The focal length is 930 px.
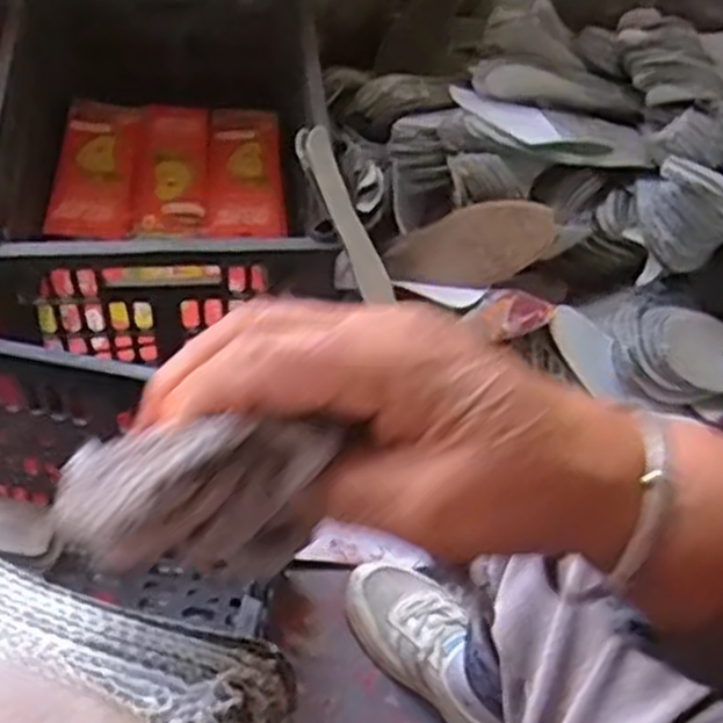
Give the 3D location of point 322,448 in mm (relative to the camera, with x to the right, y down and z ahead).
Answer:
(-11, 23, 246)

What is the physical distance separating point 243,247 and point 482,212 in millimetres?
247

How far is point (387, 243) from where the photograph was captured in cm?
100.6

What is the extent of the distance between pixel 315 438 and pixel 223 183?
0.99 meters

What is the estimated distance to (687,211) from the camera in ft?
2.75

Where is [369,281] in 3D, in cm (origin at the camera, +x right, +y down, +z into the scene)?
(0.8, -7.5, 86.8)

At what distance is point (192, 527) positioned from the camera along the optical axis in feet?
0.81

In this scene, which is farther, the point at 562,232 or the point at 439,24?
the point at 439,24

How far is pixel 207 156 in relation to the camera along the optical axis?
4.020 feet

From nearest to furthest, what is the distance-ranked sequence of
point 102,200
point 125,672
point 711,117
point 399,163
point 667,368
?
point 125,672 → point 667,368 → point 711,117 → point 399,163 → point 102,200

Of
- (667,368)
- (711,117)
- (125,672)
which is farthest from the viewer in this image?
(711,117)

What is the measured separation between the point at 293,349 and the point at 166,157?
1.03 metres

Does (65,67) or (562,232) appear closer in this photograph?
(562,232)

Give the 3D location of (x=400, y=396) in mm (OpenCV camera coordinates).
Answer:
(10, 9, 238)

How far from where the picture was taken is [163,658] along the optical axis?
0.924 ft

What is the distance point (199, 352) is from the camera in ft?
0.85

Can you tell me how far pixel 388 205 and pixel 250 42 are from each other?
0.42 metres

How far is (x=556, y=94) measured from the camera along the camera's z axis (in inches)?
39.97

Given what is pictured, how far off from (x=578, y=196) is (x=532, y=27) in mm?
186

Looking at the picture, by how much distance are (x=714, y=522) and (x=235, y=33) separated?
1.16m

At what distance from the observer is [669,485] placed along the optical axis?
0.25 m

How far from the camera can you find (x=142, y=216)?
114.0cm

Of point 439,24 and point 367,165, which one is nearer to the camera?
point 367,165
